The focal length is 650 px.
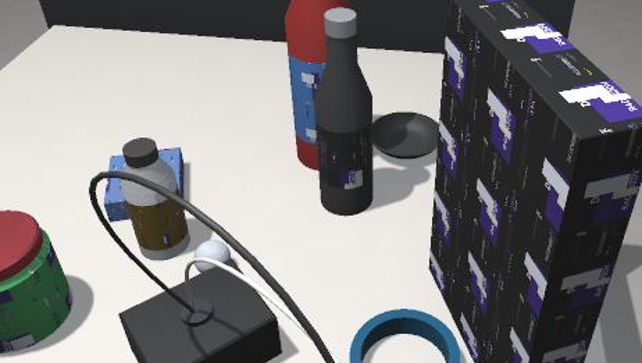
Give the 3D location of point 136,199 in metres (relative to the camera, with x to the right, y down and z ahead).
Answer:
(-0.171, 0.016, 0.645)

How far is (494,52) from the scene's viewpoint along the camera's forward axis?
40.9 centimetres

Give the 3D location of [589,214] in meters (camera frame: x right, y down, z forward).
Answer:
(0.159, 0.020, 0.368)

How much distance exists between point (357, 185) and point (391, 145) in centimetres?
13.3

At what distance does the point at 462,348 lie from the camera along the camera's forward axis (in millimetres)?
590

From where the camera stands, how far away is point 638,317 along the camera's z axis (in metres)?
1.50

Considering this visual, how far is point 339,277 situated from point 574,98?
36.2cm

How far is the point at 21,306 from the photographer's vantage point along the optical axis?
594 millimetres

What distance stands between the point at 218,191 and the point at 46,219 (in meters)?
0.18

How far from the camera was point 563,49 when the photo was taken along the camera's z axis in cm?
39.8

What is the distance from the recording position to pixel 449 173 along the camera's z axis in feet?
1.78

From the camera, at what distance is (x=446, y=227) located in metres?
0.58

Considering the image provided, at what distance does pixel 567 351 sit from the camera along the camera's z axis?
460 millimetres

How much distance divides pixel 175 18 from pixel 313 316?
2.034ft

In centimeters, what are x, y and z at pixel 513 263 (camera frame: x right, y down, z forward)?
(13.5, 5.8, 44.6)

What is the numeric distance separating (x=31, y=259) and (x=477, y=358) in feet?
1.27

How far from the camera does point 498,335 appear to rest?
0.50 m
